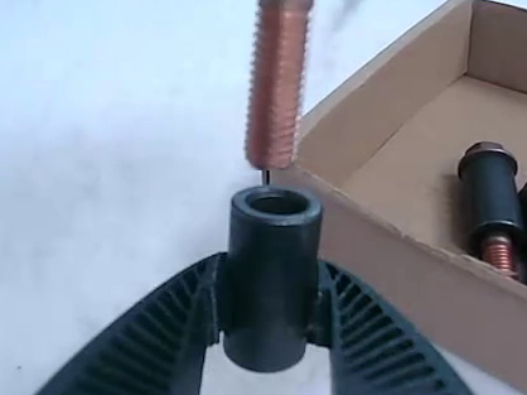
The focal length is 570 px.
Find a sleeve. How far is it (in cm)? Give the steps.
Location: (275, 313)
Edge pixels: (259, 371), (282, 186)
Apparent span = sqrt((282 - 259)^2 + (371 - 186)^2) = 186 px
Real span: about 4.1 cm
Distance = focal length * real span / apparent span = 570 * 4.1 / 186 = 12.6 cm
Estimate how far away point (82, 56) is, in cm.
32.1
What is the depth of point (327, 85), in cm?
30.1
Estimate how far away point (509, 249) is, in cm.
19.7
